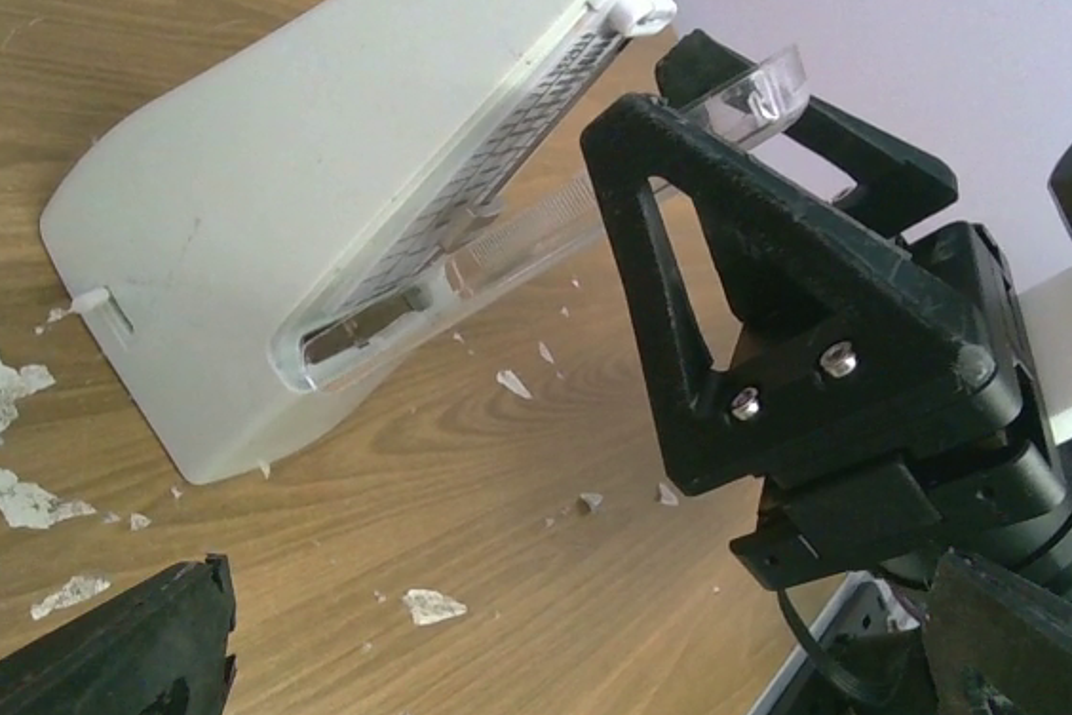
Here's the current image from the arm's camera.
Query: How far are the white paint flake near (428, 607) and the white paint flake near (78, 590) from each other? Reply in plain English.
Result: Straight-line distance, the white paint flake near (428, 607) to the white paint flake near (78, 590): 11.8 centimeters.
